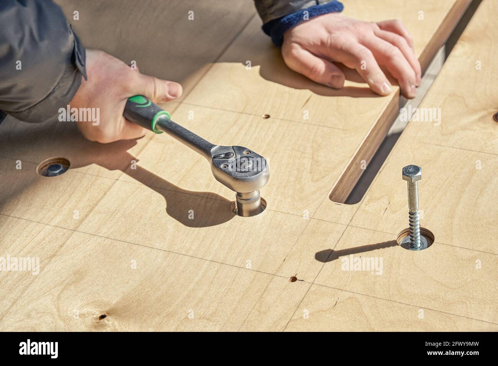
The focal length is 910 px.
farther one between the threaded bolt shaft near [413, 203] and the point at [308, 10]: point at [308, 10]
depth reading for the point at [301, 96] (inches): 38.0
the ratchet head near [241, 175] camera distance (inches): 31.3
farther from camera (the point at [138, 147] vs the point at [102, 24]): point at [102, 24]
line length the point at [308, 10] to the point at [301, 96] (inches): 4.6
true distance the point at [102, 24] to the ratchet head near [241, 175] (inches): 15.5
